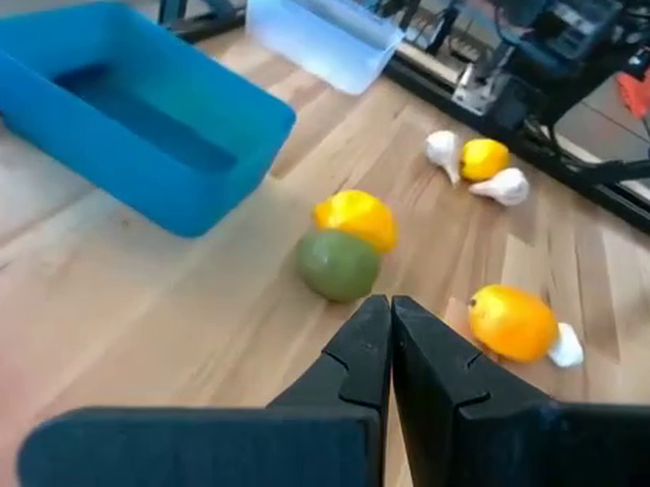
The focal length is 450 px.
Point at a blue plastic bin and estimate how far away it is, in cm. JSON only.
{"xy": [113, 95], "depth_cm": 38.4}
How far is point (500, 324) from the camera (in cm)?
33.5
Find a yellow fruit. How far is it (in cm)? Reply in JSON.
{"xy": [483, 153], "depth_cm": 51.7}
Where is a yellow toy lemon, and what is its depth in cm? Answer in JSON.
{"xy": [354, 213], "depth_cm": 34.1}
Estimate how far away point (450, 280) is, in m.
0.402
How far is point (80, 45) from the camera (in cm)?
35.4
